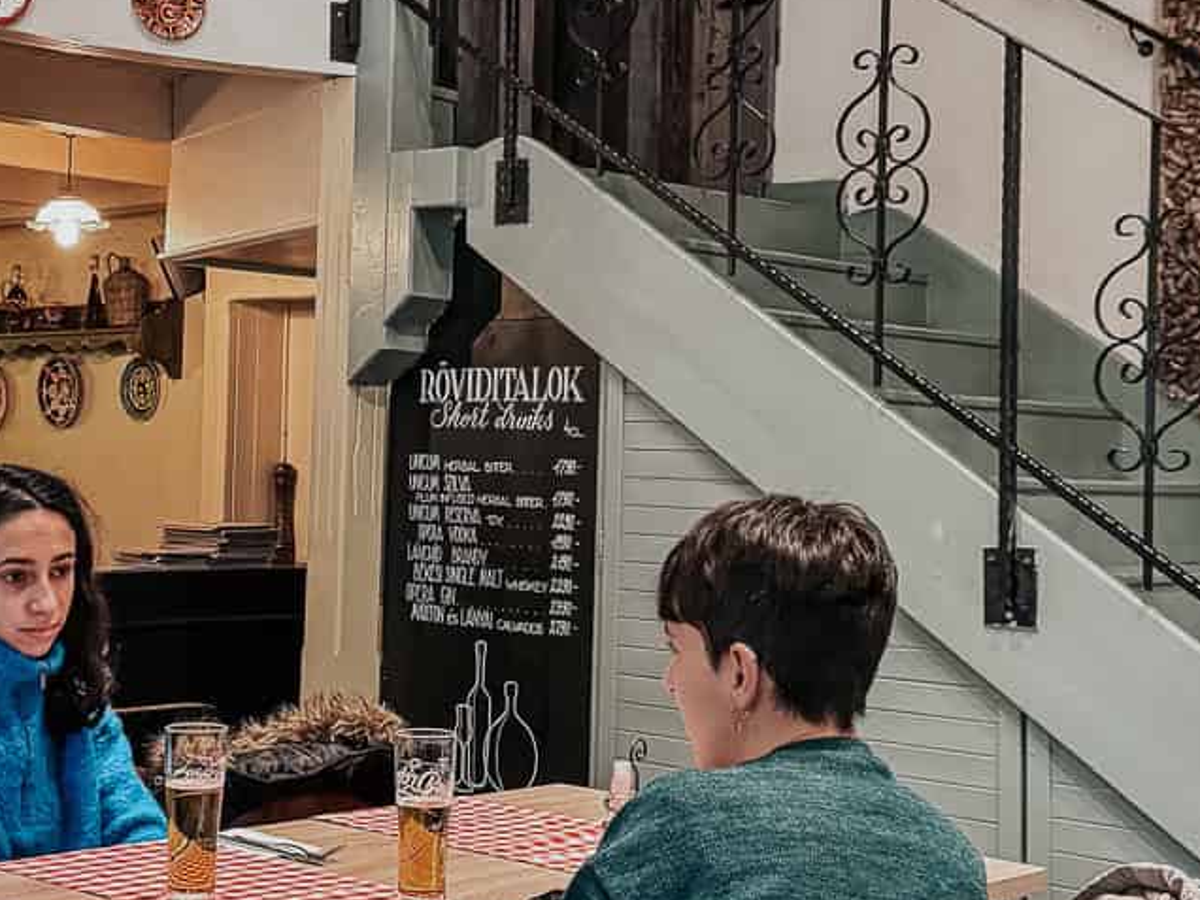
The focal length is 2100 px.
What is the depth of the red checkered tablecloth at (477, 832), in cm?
305.7
